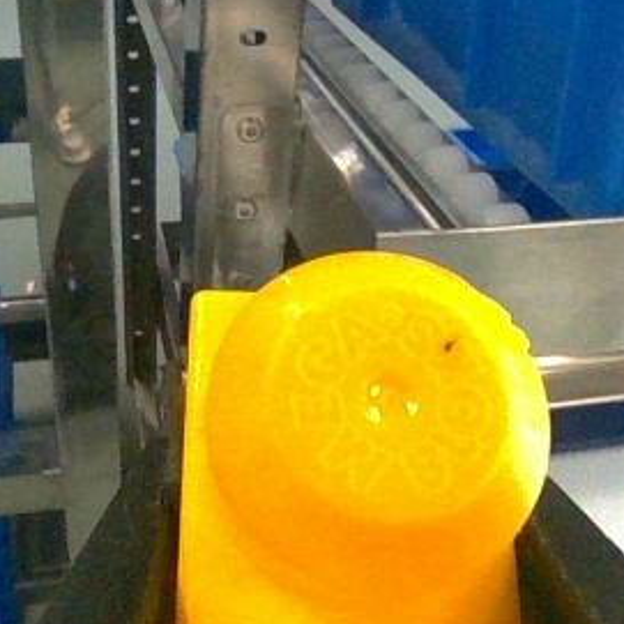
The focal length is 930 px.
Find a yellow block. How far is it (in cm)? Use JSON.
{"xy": [369, 429], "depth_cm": 7.2}
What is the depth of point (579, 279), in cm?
39.9
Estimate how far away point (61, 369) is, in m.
0.524
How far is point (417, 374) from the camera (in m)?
0.074
